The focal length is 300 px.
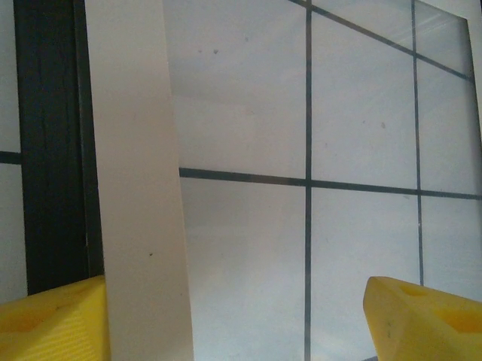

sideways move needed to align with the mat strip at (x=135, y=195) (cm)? Left 3.2 cm.
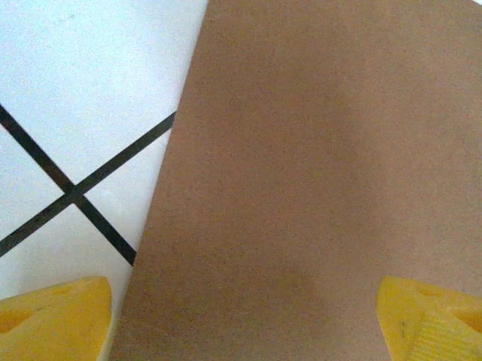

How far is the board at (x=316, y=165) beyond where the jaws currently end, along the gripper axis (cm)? Approx. 4.0 cm.
